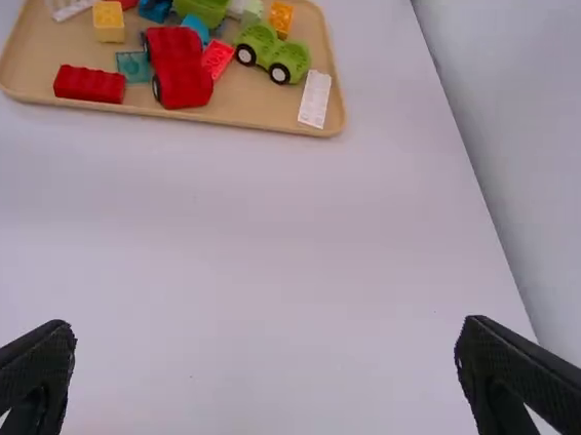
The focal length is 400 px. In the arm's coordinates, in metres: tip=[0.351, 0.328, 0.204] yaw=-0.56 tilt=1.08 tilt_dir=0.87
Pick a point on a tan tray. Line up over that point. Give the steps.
Tan tray: at (247, 101)
Where the gripper would land: (183, 428)
Error right in the picture ≈ 0.036 m
Error up in the picture ≈ 0.333 m
Picture right, in the arm's axes = (cos(yaw), sin(yaw)) = (cos(-0.56), sin(-0.56)) = (0.847, -0.531)
Picture up, in the arm's axes = (-sin(yaw), cos(yaw)) = (0.531, 0.847)
Move = error right × picture right + error up × picture up = 0.036 × (0.847, -0.531) + 0.333 × (0.531, 0.847) = (0.207, 0.263) m
Target = tip + move = (0.351, 0.328) + (0.207, 0.263) = (0.558, 0.591) m
Length of the move = √(0.207² + 0.263²) = 0.335 m
Lined up to begin with (within 0.02 m)? 0.335 ≥ 0.02, so no
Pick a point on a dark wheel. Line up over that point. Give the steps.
Dark wheel: at (245, 54)
Where the gripper would land: (183, 428)
Error right in the picture ≈ 0.028 m
Error up in the picture ≈ 0.396 m
Picture right, in the arm's axes = (cos(yaw), sin(yaw)) = (cos(-0.56), sin(-0.56)) = (0.847, -0.531)
Picture up, in the arm's axes = (-sin(yaw), cos(yaw)) = (0.531, 0.847)
Move = error right × picture right + error up × picture up = 0.028 × (0.847, -0.531) + 0.396 × (0.531, 0.847) = (0.234, 0.321) m
Target = tip + move = (0.351, 0.328) + (0.234, 0.321) = (0.585, 0.649) m
Length of the move = √(0.234² + 0.321²) = 0.397 m
Lined up to begin with (within 0.02 m)? 0.397 ≥ 0.02, so no
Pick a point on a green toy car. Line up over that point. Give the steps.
Green toy car: at (283, 60)
Where the gripper would land: (183, 428)
Error right in the picture ≈ 0.072 m
Error up in the picture ≈ 0.385 m
Picture right, in the arm's axes = (cos(yaw), sin(yaw)) = (cos(-0.56), sin(-0.56)) = (0.847, -0.531)
Picture up, in the arm's axes = (-sin(yaw), cos(yaw)) = (0.531, 0.847)
Move = error right × picture right + error up × picture up = 0.072 × (0.847, -0.531) + 0.385 × (0.531, 0.847) = (0.265, 0.288) m
Target = tip + move = (0.351, 0.328) + (0.265, 0.288) = (0.616, 0.616) m
Length of the move = √(0.265² + 0.288²) = 0.391 m
Lined up to begin with (within 0.02 m)? 0.391 ≥ 0.02, so no
